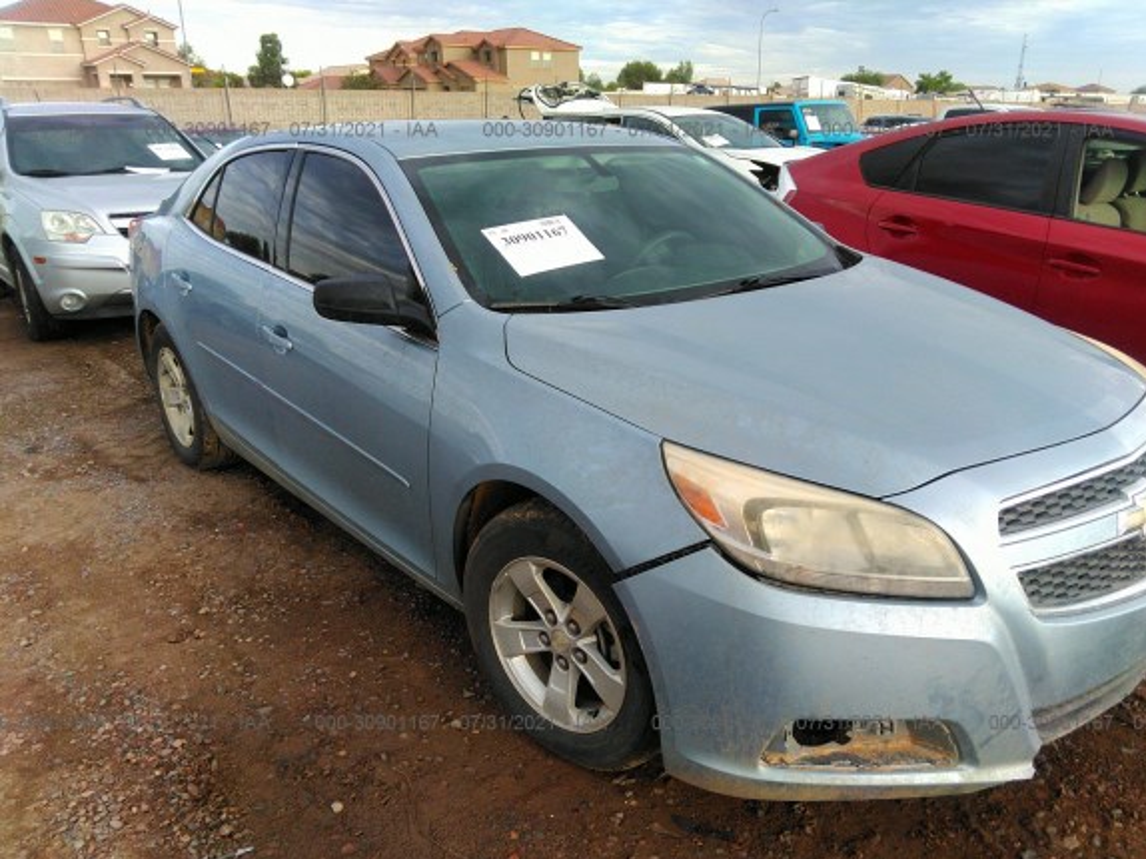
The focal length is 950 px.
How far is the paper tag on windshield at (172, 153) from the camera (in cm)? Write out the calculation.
Edges: (147, 145), (193, 159)
Actual span ≈ 39.1 cm
Span in pixels = sqrt((193 - 147)^2 + (159 - 145)^2) = 48 px
Depth = focal length * actual span / span in pixels = 950 * 39.1 / 48 = 773.9 cm
